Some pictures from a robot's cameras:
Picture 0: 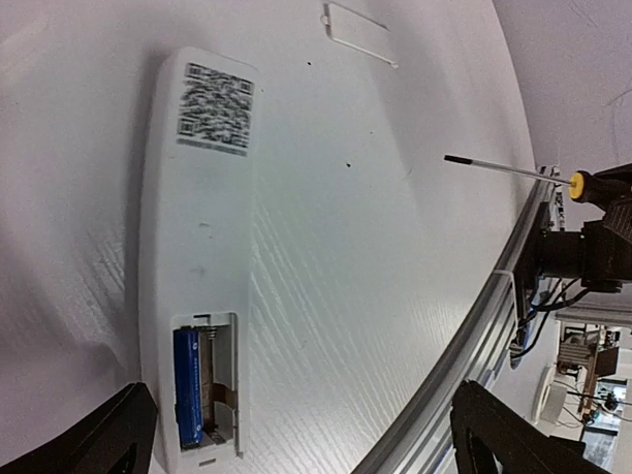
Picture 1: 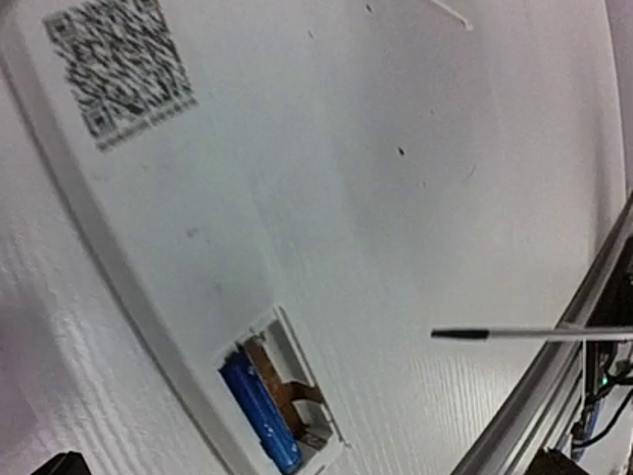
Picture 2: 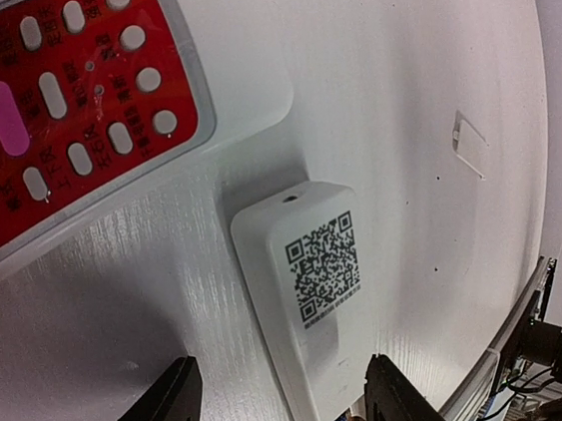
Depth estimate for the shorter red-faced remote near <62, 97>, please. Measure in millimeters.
51mm
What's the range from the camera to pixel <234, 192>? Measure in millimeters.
98mm
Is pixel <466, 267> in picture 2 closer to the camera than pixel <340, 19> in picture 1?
No
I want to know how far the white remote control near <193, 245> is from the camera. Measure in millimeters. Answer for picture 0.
105mm
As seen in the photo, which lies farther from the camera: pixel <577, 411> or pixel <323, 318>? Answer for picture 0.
Pixel <577, 411>
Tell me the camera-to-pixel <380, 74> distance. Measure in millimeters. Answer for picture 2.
132mm
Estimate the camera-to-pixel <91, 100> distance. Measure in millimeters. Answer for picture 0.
96mm
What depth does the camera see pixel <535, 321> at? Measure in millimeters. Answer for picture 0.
439mm
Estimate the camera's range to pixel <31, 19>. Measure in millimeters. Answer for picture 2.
44mm
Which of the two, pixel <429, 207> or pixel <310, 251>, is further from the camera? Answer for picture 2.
Pixel <429, 207>
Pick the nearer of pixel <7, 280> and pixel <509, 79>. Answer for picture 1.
Pixel <7, 280>
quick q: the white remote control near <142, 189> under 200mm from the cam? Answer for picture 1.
Yes
